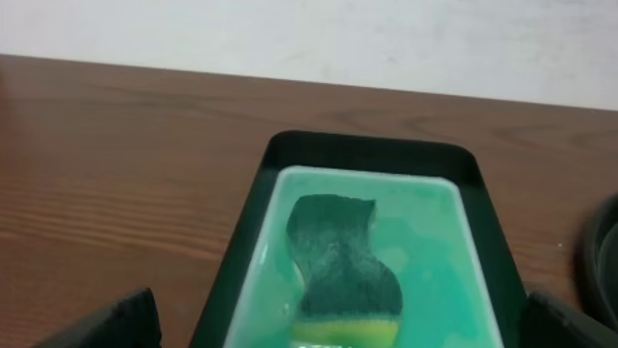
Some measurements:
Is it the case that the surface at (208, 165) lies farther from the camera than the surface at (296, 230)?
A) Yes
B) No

A

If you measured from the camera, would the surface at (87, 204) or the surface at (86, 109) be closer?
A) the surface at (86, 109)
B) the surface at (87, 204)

B

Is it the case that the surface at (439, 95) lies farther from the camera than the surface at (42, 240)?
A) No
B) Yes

B

